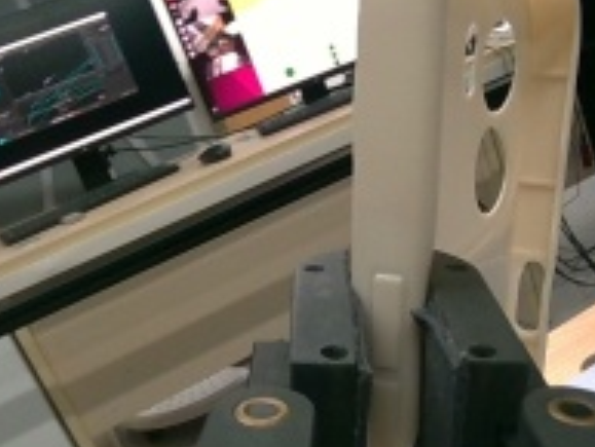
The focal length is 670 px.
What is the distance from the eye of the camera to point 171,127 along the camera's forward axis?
198.9 centimetres

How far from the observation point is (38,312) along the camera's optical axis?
3.407ft

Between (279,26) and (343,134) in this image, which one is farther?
(279,26)

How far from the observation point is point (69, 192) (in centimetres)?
197.5

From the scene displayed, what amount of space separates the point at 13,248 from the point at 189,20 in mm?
732

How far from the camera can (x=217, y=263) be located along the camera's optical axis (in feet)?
4.787

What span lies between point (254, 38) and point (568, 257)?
105.0cm

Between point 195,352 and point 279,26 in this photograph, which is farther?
point 279,26

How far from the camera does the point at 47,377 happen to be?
4.454ft

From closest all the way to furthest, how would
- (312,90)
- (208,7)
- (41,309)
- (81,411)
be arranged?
(41,309), (81,411), (208,7), (312,90)

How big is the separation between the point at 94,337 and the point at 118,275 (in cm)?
37.7

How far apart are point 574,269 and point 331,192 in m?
0.800

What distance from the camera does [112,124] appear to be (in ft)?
5.654

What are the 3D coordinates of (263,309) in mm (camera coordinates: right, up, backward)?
(-76, -198, -1518)

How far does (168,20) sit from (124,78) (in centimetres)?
18.8

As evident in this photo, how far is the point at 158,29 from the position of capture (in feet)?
5.693

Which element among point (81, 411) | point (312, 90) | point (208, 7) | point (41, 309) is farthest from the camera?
point (312, 90)

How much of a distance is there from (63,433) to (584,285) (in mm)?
1406

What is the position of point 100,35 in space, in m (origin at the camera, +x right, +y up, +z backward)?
(-0.486, 0.461, -1.692)

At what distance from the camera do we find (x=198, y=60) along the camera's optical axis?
1769 millimetres

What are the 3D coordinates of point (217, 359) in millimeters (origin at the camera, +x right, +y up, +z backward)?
(-180, -307, -1496)

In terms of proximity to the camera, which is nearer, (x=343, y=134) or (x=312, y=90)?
(x=343, y=134)

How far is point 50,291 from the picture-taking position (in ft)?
3.433
